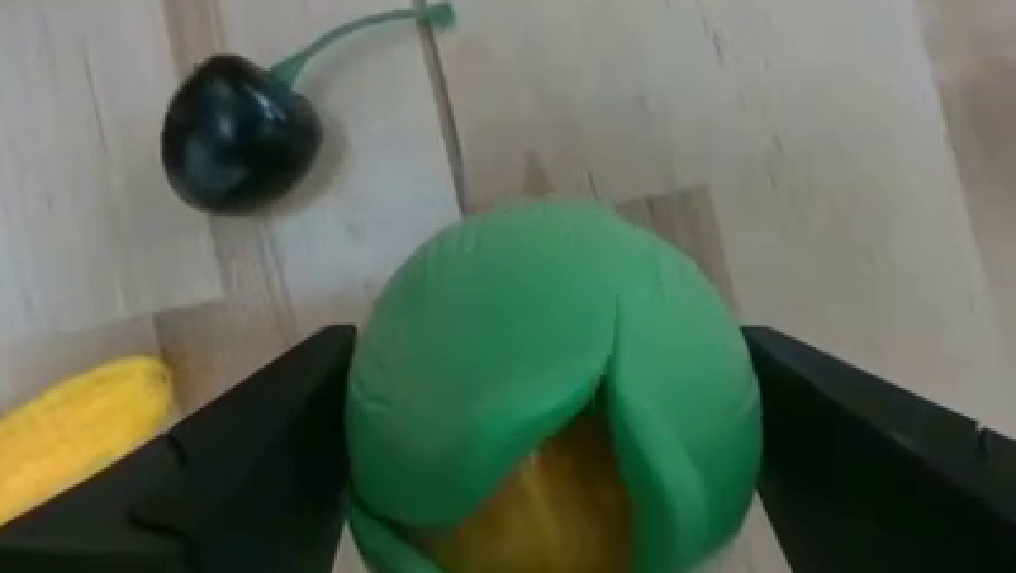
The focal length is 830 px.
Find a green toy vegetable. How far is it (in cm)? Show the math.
Location: (553, 325)
Opposite edges: (348, 441), (761, 441)
Apparent span = 761 − 348 = 413 px
Actual span ≈ 4.3 cm
Distance = focal length × actual span ÷ apparent span = 830 × 4.3 ÷ 413 = 8.6 cm
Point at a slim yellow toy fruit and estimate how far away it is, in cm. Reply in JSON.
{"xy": [57, 439], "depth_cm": 13.3}
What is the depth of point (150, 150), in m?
0.15
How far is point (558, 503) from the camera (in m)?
0.08
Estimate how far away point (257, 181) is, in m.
0.13
